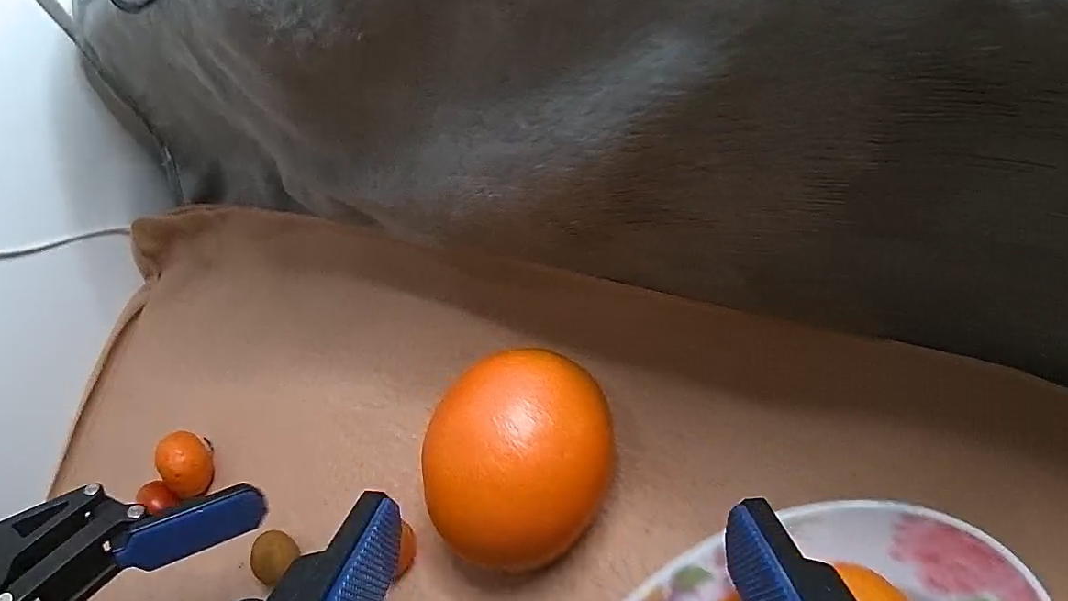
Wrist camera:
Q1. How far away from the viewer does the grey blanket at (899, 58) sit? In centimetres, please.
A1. 8.3 cm.

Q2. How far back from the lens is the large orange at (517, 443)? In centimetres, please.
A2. 16.7 cm.

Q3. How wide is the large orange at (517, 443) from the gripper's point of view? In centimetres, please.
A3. 6.1 cm.

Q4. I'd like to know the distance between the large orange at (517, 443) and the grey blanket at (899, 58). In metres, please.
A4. 0.141 m.

